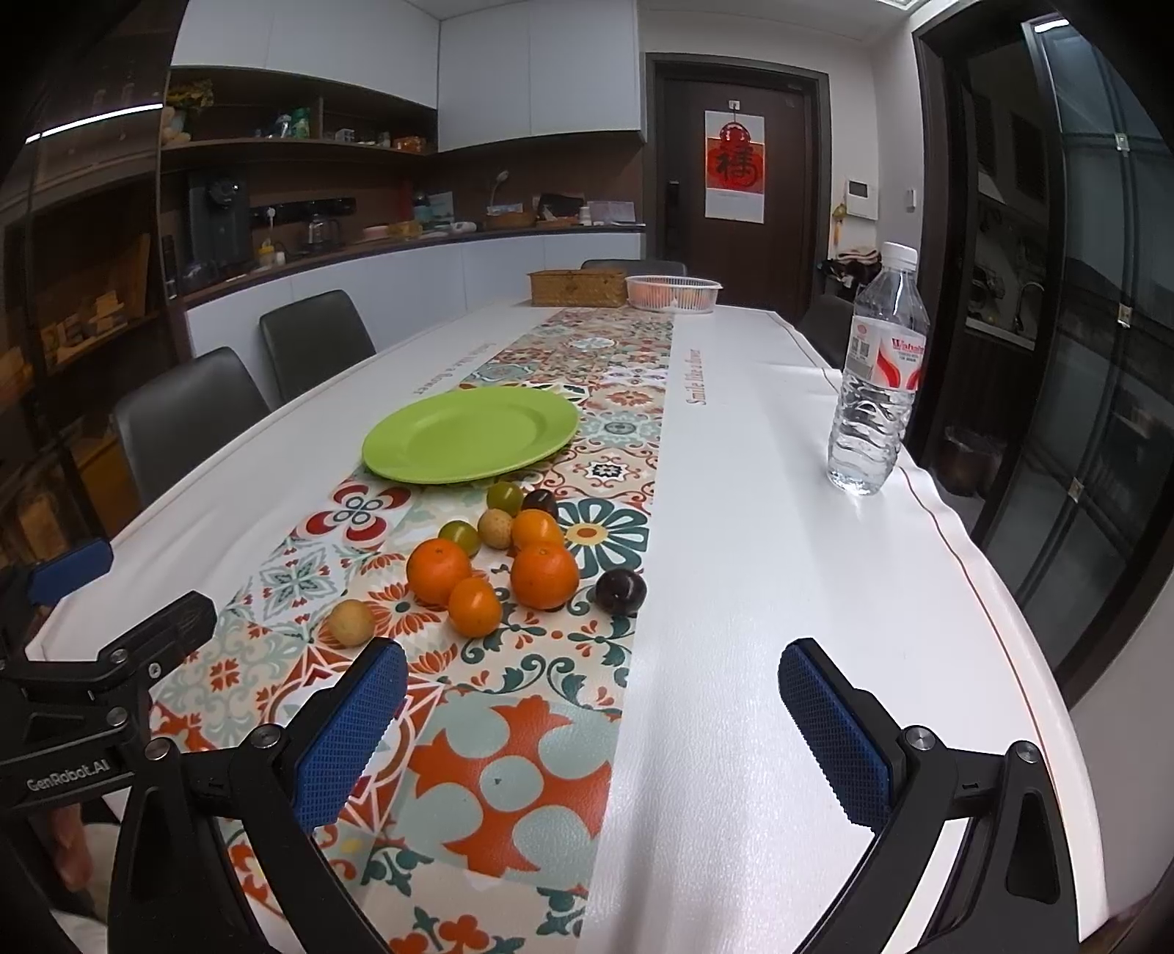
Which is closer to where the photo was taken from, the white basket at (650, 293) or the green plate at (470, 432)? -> green plate
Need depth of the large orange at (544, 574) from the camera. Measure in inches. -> 9.5
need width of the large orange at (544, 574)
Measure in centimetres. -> 3.8
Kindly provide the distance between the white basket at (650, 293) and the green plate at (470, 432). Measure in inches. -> 31.6
